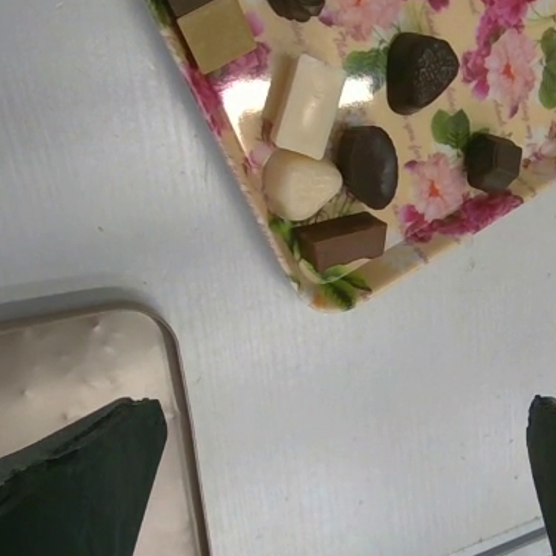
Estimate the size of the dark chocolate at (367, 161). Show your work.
Physical span ≈ 3.2 cm
Opposite edges: (367, 126), (367, 204)
Apparent span = 204 - 126 = 78 px
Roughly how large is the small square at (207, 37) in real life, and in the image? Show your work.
Physical span ≈ 2.4 cm
Opposite edges: (187, 48), (245, 18)
Apparent span = √((245 - 187)² + (48 - 18)²) = 65 px
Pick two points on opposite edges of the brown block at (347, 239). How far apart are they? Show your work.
Physical span ≈ 3.9 cm
Opposite edges: (301, 251), (387, 230)
Apparent span = √((387 - 301)² + (251 - 230)²) = 89 px
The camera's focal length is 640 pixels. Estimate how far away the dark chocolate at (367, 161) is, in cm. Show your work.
Depth = focal length · physical span / apparent span = 640 · 3.2 / 78 = 26.3 cm
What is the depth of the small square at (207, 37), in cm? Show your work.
Depth = focal length · physical span / apparent span = 640 · 2.4 / 65 = 23.6 cm
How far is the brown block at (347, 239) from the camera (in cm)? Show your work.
Depth = focal length · physical span / apparent span = 640 · 3.9 / 89 = 28.0 cm
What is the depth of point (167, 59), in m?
0.24
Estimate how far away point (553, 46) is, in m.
0.31
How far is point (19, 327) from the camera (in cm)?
25.0
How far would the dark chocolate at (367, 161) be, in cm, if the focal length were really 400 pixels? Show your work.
Depth = focal length · physical span / apparent span = 400 · 3.2 / 78 = 16.4 cm
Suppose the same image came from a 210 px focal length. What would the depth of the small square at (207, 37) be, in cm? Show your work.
Depth = focal length · physical span / apparent span = 210 · 2.4 / 65 = 7.8 cm
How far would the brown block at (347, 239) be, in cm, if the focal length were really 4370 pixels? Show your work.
Depth = focal length · physical span / apparent span = 4370 · 3.9 / 89 = 191.5 cm
